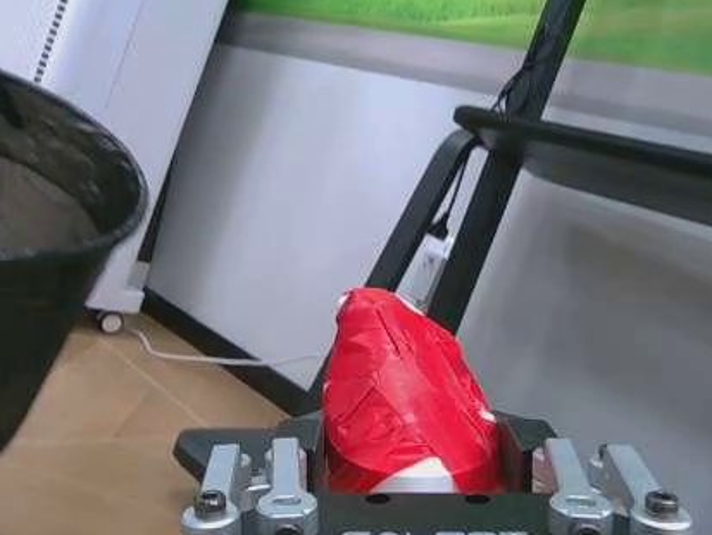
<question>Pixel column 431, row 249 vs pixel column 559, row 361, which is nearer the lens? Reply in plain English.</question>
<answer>Closer: pixel column 559, row 361</answer>
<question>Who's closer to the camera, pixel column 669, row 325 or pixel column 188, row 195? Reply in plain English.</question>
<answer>The closer one is pixel column 669, row 325.</answer>
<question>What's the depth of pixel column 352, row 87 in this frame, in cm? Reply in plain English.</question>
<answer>The camera is 139.3 centimeters from pixel column 352, row 87.</answer>
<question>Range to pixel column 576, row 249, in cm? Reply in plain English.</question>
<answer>104.1 centimeters, roughly.</answer>
